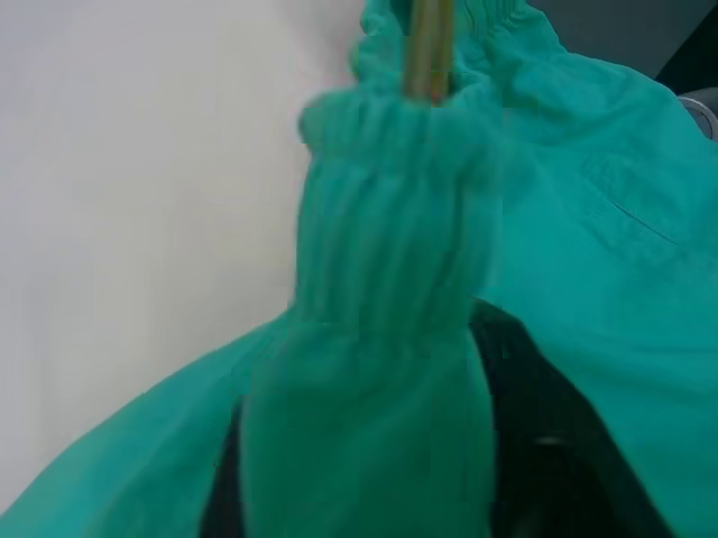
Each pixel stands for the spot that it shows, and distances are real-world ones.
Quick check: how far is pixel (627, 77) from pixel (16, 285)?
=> Best guess: 29.7 cm.
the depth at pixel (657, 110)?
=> I'd say 16.9 cm.
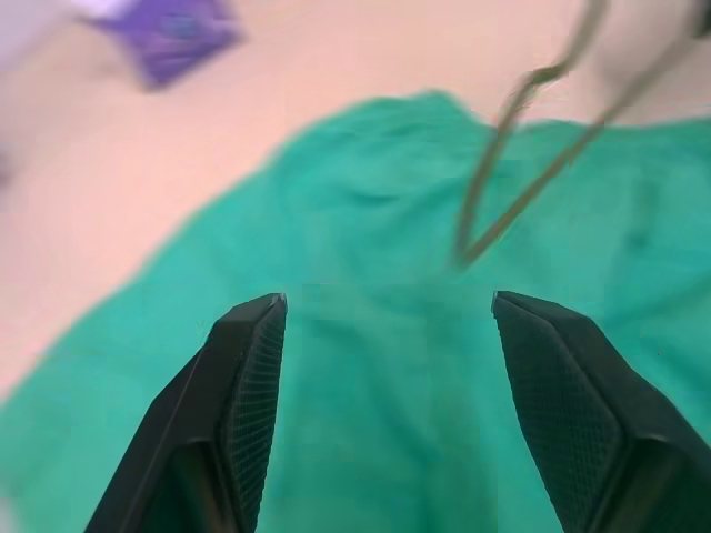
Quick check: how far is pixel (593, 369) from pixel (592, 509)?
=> Best guess: 2.1 cm.
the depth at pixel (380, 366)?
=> I'd say 19.6 cm.
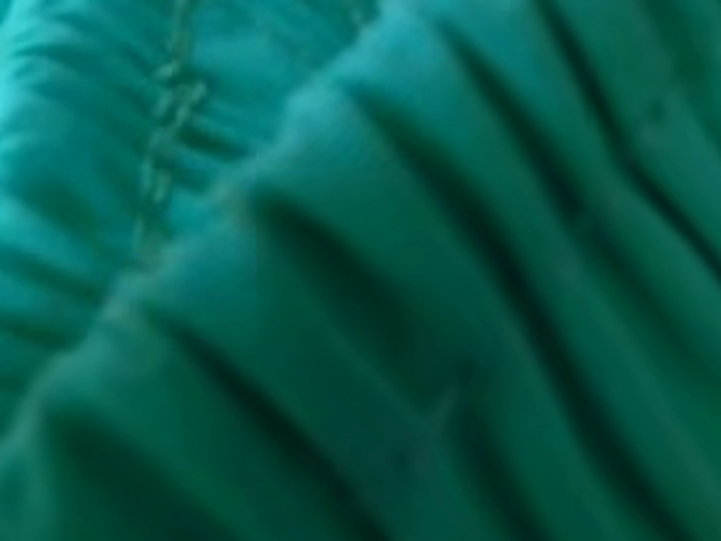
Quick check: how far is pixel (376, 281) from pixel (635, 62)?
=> Best guess: 3.3 cm.
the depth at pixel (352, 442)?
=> I'd say 7.3 cm.
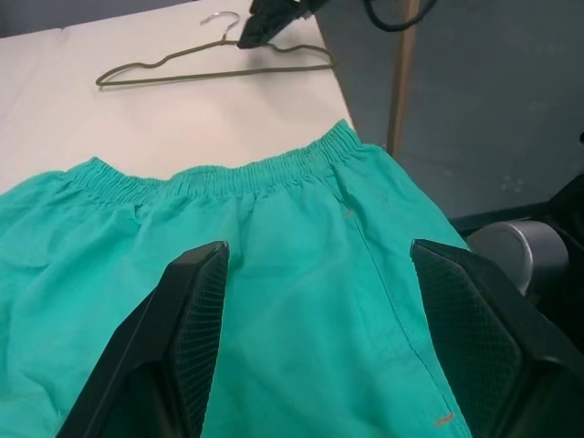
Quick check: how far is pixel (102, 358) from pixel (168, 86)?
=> Best guess: 39.8 cm.
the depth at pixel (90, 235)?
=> I'd say 25.1 cm.
